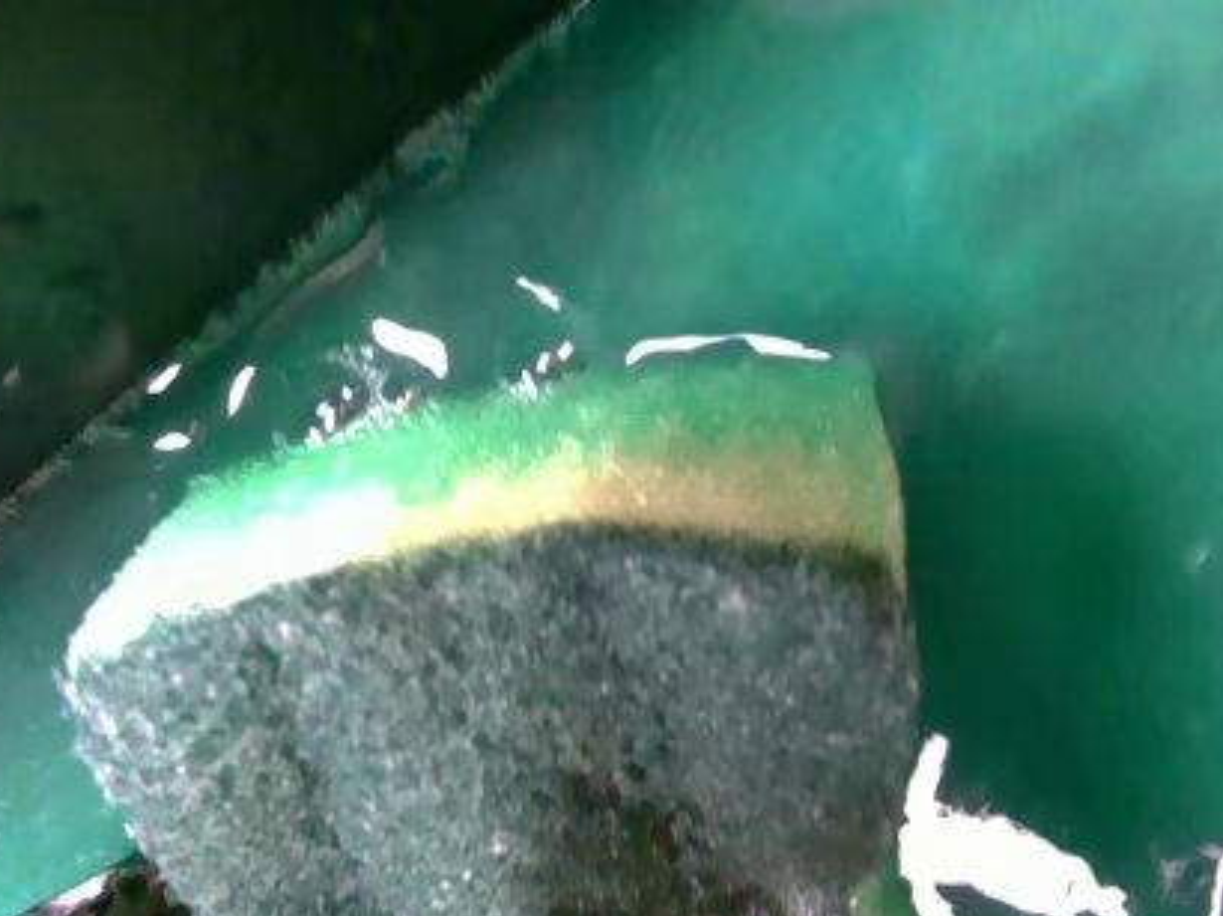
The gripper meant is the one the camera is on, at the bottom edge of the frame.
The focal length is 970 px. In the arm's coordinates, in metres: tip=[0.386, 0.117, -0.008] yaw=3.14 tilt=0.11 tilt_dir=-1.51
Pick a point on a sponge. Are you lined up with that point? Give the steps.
Sponge: pixel (490, 675)
Spot straight below the gripper: (711, 874)
Gap right in the image ≈ -0.012 m
Gap up in the image ≈ 0.037 m
Image right, in the arm's axes = (cos(yaw), sin(yaw)) = (cos(3.14), sin(3.14)) = (-1.000, 0.002)
Image up, in the arm's axes = (-sin(yaw), cos(yaw)) = (-0.002, -1.000)
Move = gap right · image right + gap up · image up = -0.012 · (-1.000, 0.002) + 0.037 · (-0.002, -1.000) = (0.012, -0.037) m
Goal = tip + move = (0.386, 0.117) + (0.012, -0.037) = (0.398, 0.080) m
Distance to move = √(0.012² + (-0.037)²) = 0.039 m
Lined up (within 0.02 m)? 0.039 ≥ 0.02, so no
